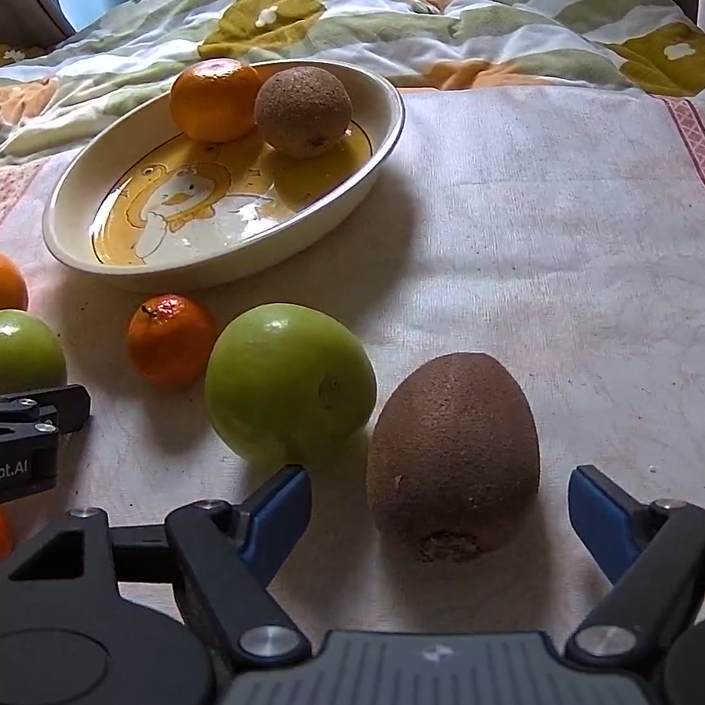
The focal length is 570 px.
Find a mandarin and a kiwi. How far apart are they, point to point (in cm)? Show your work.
Mandarin: pixel (216, 92), depth ~ 29.0 cm
Kiwi: pixel (454, 462), depth ~ 12.1 cm
Offset in the image plane ~ 21.2 cm
Depth offset = 29.0 - 12.1 = 16.9 cm
Straight-line distance = sqrt(offset in the image plane**2 + depth offset**2) = sqrt(21.2**2 + 16.9**2) = 27.1 cm
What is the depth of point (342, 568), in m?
0.17
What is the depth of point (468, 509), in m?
0.12
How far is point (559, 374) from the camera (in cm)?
20.7
